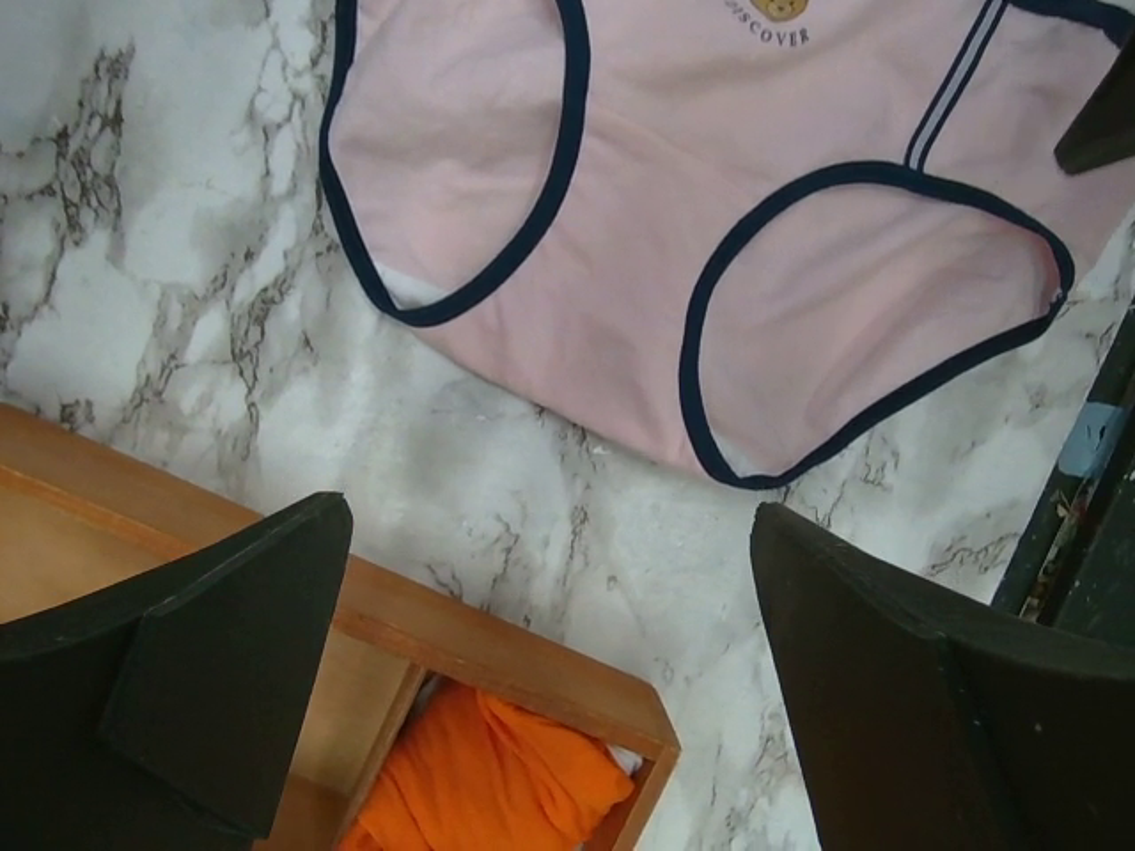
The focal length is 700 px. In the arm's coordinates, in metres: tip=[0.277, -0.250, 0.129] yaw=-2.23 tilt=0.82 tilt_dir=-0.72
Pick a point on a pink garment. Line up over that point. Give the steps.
Pink garment: pixel (719, 229)
Going straight down, the gripper lands at: (536, 467)
Offset right in the image ≈ 0.067 m
Offset up in the image ≈ 0.088 m
Image right, in the arm's axes = (cos(yaw), sin(yaw)) = (cos(-2.23), sin(-2.23)) = (-0.612, -0.790)
Image up, in the arm's axes = (-sin(yaw), cos(yaw)) = (0.790, -0.612)
Move = offset right × image right + offset up × image up = 0.067 × (-0.612, -0.790) + 0.088 × (0.790, -0.612) = (0.029, -0.107) m
Goal = tip + move = (0.277, -0.250) + (0.029, -0.107) = (0.306, -0.357) m
Distance to move = √(0.029² + (-0.107)²) = 0.111 m
Already lined up (within 0.02 m)? 0.111 ≥ 0.02, so no
